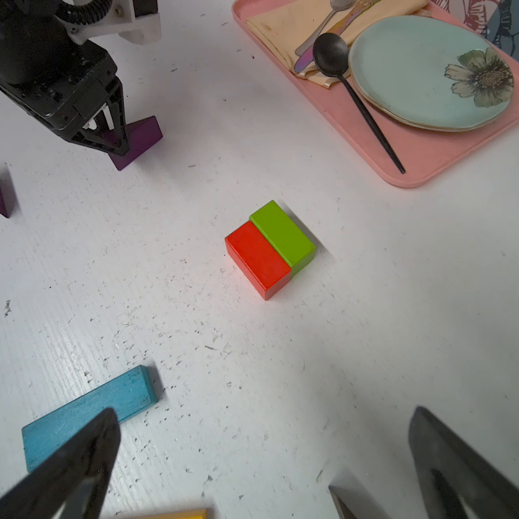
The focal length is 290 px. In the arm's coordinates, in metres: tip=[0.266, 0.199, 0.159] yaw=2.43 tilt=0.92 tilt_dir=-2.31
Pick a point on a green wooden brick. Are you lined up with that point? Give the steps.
Green wooden brick: pixel (286, 236)
Going straight down, the gripper lands at: (258, 416)
Offset right in the image ≈ 0.021 m
Offset up in the image ≈ 0.133 m
Image right, in the arm's axes = (cos(yaw), sin(yaw)) = (cos(2.43), sin(2.43)) = (-0.757, 0.653)
Image up, in the arm's axes = (-sin(yaw), cos(yaw)) = (-0.653, -0.757)
Move = offset right * image right + offset up * image up = 0.021 * (-0.757, 0.653) + 0.133 * (-0.653, -0.757) = (-0.103, -0.087) m
Goal = tip + move = (0.266, 0.199) + (-0.103, -0.087) = (0.163, 0.112) m
Distance to move = sqrt((-0.103)^2 + (-0.087)^2) = 0.135 m
Lined up (within 0.02 m)? 0.135 >= 0.02, so no
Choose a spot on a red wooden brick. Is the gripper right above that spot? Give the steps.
Red wooden brick: pixel (260, 262)
Going straight down, the gripper lands at: (258, 416)
Offset right in the image ≈ -0.001 m
Offset up in the image ≈ 0.110 m
Image right, in the arm's axes = (cos(yaw), sin(yaw)) = (cos(2.43), sin(2.43)) = (-0.757, 0.653)
Image up, in the arm's axes = (-sin(yaw), cos(yaw)) = (-0.653, -0.757)
Move = offset right * image right + offset up * image up = -0.001 * (-0.757, 0.653) + 0.110 * (-0.653, -0.757) = (-0.071, -0.084) m
Goal = tip + move = (0.266, 0.199) + (-0.071, -0.084) = (0.195, 0.115) m
Distance to move = sqrt((-0.071)^2 + (-0.084)^2) = 0.110 m
Lined up (within 0.02 m)? 0.110 >= 0.02, so no
